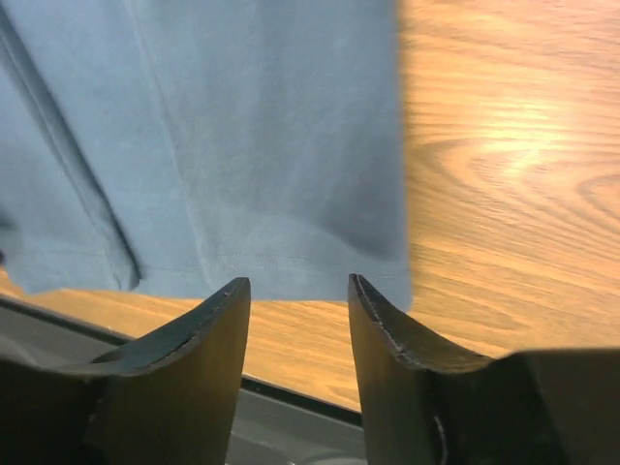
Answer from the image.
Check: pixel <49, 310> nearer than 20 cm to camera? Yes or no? No
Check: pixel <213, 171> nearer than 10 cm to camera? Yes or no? No
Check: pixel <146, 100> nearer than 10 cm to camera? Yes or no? No
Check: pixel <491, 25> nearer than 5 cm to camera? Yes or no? No
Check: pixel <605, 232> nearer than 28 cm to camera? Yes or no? Yes
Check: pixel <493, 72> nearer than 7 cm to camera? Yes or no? No
